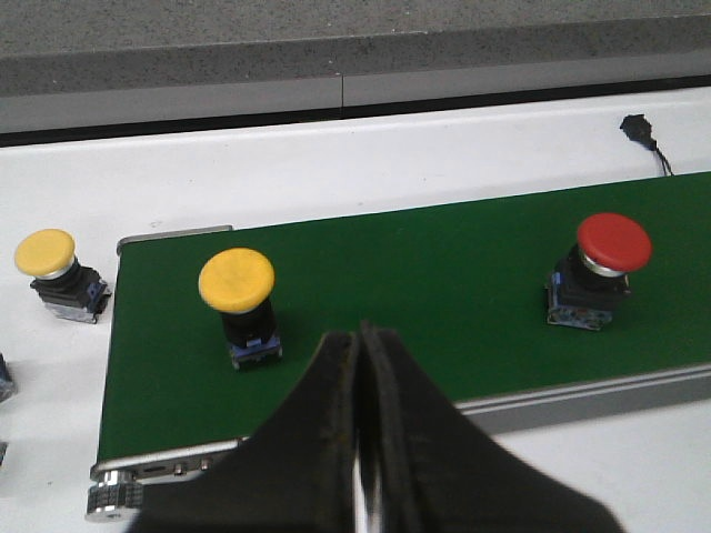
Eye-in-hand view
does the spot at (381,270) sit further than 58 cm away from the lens No.
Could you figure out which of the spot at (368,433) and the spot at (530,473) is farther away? spot at (368,433)
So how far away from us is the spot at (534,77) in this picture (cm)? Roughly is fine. 56
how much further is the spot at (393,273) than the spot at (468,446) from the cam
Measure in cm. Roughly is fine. 29
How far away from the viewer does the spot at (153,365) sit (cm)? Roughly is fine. 33
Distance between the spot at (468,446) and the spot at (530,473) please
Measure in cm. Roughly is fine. 1
